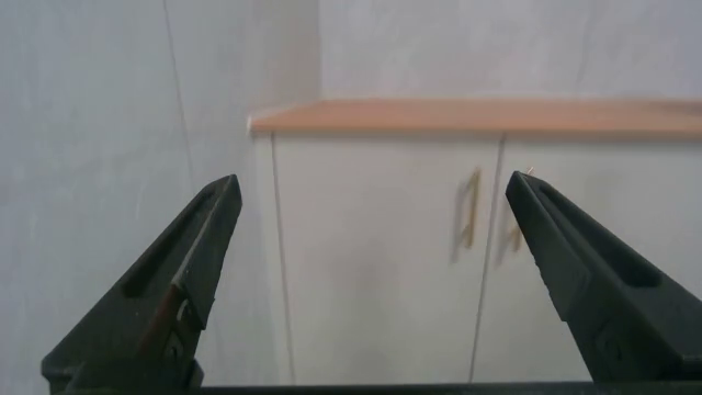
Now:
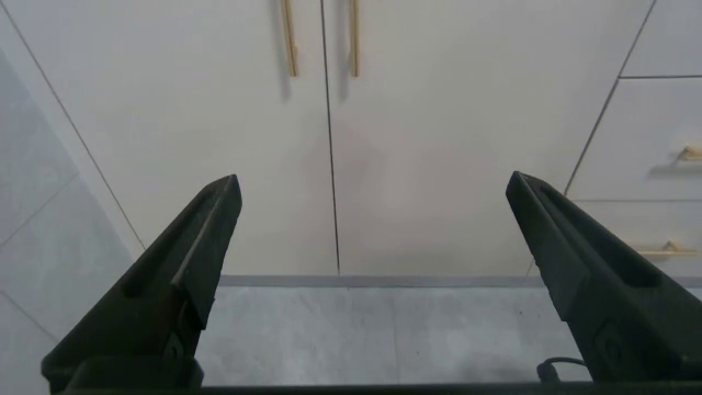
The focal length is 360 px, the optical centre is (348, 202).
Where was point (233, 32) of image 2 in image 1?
[428, 217]
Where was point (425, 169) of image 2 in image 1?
[556, 323]
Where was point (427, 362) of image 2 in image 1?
out of view
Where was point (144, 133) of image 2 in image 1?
[337, 278]
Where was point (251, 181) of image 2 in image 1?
[408, 322]
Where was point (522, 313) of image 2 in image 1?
out of view
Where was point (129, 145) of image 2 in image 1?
[322, 286]
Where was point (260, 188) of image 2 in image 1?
[413, 328]
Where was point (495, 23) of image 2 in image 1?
[619, 222]
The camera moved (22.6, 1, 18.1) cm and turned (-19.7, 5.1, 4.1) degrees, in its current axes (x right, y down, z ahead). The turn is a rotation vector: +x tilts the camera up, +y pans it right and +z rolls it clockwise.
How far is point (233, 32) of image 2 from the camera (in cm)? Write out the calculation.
Same point in image 1: (428, 217)
Lens distortion: small
With the camera's turn undone = (428, 217) rotated by (19.7, -5.1, -4.1) degrees = (394, 86)
Shift in x = 394 − 233 = 161 px
Pixels from centre = 394 − 348 = 46 px
Depth = (focal length × move right − pixels from centre × move ahead) / shift = (360 × 22.6 − 46 × 18.1) / 161 = (8136 − 832.6) / 161 = 7303.4 / 161 = 45.4 cm
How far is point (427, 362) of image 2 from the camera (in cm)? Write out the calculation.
Same point in image 1: out of view, so can't triangulate
Depth ≈ 73.6 cm
